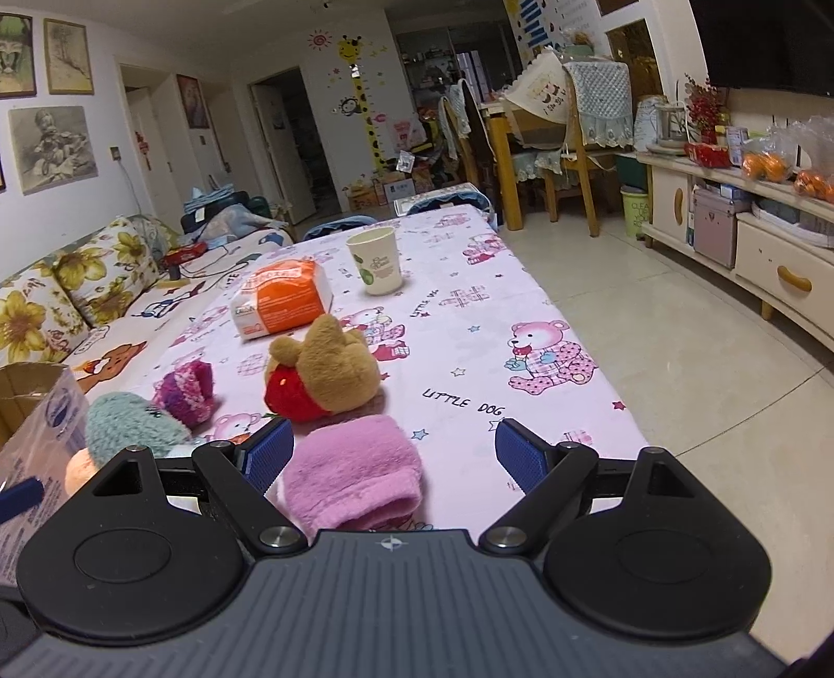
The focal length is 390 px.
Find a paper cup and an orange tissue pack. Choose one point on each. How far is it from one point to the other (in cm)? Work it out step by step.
Paper cup: pixel (376, 261), depth ≈ 45.0 cm
Orange tissue pack: pixel (282, 303), depth ≈ 42.8 cm
Offset in the image plane ≈ 11.7 cm
Depth offset = 45.0 - 42.8 = 2.2 cm
Total distance = sqrt(offset in the image plane^2 + depth offset^2) = sqrt(11.7^2 + 2.2^2) = 11.9 cm
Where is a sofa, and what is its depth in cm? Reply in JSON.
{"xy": [78, 292], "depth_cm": 99.6}
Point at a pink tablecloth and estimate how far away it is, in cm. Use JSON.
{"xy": [469, 324], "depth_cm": 35.5}
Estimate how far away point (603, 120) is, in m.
1.261
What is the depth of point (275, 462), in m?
0.108
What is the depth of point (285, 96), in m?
3.844
